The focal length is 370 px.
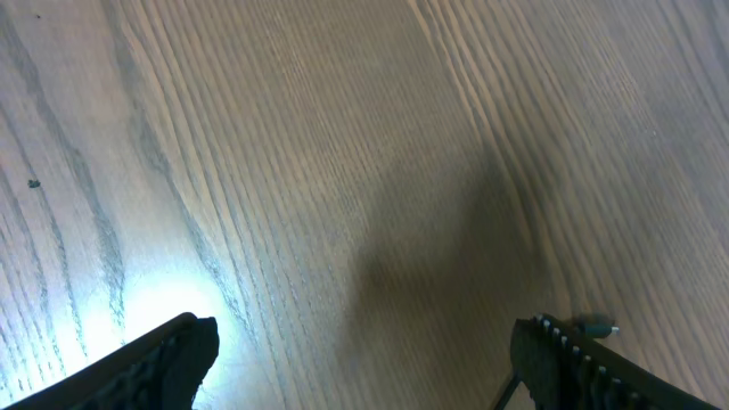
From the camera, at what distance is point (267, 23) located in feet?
0.813

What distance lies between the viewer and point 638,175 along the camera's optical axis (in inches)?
10.64

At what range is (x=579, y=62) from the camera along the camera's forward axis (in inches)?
11.00

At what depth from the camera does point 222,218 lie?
0.223 metres

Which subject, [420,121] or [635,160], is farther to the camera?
[635,160]

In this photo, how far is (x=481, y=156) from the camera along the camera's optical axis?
10.02 inches

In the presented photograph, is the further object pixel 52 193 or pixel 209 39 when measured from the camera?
pixel 209 39

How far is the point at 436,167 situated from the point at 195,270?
16.4 centimetres

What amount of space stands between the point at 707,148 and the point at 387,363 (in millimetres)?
294

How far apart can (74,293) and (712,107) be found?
46.4 cm

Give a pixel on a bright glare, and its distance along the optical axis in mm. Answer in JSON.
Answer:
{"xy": [137, 302], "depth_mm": 209}

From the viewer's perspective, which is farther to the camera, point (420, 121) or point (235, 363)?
point (420, 121)

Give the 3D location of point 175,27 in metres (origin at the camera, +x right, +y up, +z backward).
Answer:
(-0.124, 0.116, -0.238)

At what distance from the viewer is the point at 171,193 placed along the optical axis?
0.221 m

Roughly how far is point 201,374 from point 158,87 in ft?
0.657

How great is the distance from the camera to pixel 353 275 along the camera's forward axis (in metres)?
0.229

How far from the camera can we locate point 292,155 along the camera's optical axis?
0.236 meters

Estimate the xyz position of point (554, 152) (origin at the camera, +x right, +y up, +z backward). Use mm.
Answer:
(133, 38, -263)
